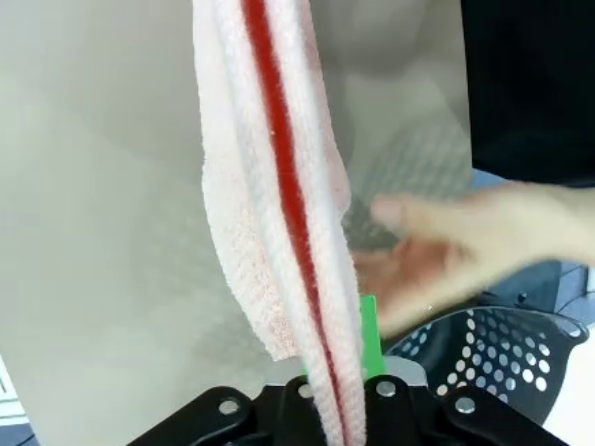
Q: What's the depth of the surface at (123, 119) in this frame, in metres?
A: About 0.47 m.
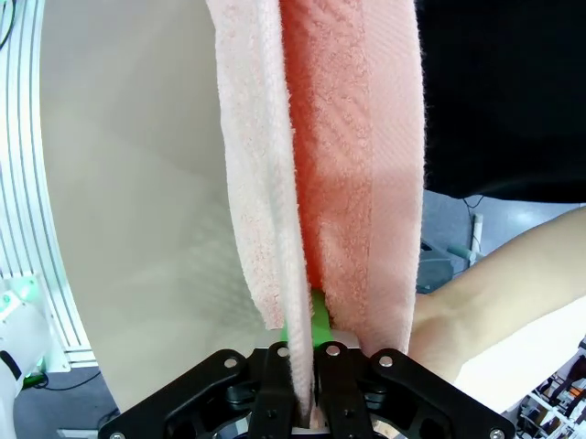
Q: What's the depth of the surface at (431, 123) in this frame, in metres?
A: About 0.50 m.
